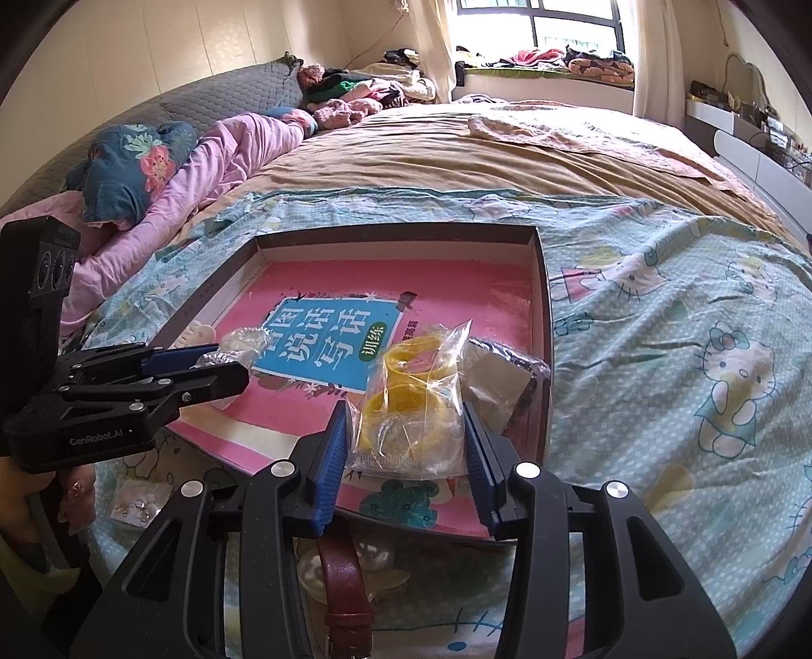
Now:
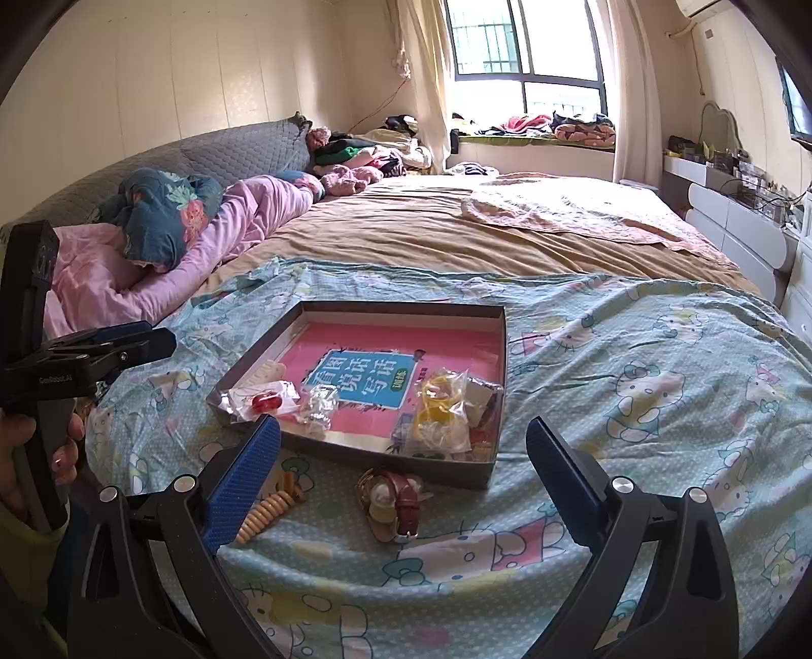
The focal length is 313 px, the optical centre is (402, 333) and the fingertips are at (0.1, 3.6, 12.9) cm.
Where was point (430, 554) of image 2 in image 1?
out of view
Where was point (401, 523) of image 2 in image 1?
[337, 648]
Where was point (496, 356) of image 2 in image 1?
[526, 302]
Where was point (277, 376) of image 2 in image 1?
[202, 341]
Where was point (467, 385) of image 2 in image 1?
[479, 356]
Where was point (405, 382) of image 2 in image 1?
[381, 346]
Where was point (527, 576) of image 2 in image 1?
out of view
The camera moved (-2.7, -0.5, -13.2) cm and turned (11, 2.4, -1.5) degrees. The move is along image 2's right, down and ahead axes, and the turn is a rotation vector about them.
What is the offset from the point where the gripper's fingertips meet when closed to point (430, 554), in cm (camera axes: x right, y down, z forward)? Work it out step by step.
Same point in image 1: out of view, so can't triangulate
Depth by eye ≈ 17.7 cm
Right of the camera ≈ 1.9 cm
Down from the camera ≈ 15.4 cm
Offset = (right, down, depth) − fingertips = (1.9, 15.4, 17.7) − (0.1, 3.6, 12.9) = (1.8, 11.8, 4.8) cm
Would the fingertips close on that exact spot? no
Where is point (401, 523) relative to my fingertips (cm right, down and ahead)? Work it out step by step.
Same point in image 1: (337, 648)
Lens distortion: too large to triangulate
Depth by eye ≈ 17.3 cm
Right of the camera ≈ -0.1 cm
Down from the camera ≈ 12.2 cm
Offset = (right, down, depth) − fingertips = (-0.1, 12.2, 17.3) − (0.1, 3.6, 12.9) = (-0.2, 8.6, 4.4) cm
Would the fingertips close on that exact spot? no
